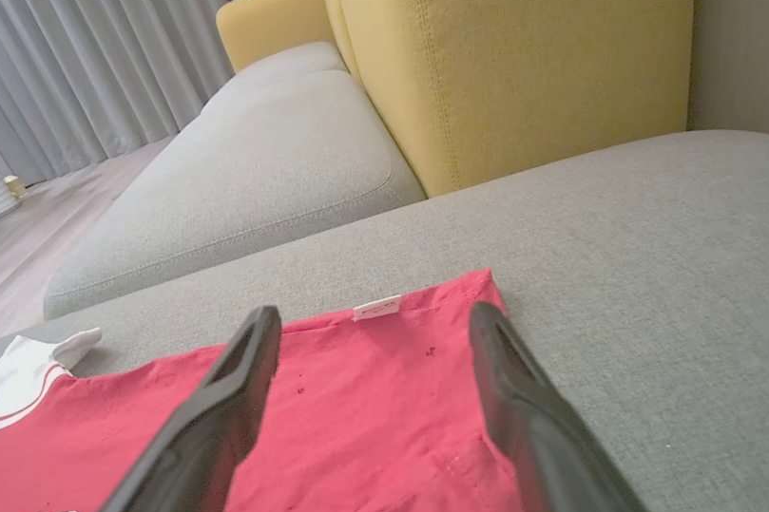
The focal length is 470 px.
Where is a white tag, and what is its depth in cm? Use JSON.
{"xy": [382, 307], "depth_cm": 26.9}
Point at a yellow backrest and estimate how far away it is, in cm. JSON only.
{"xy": [509, 8], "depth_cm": 45.1}
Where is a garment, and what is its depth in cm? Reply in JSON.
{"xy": [374, 497], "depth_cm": 18.4}
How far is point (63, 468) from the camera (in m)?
0.248
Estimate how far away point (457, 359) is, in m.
0.234
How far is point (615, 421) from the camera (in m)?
0.190
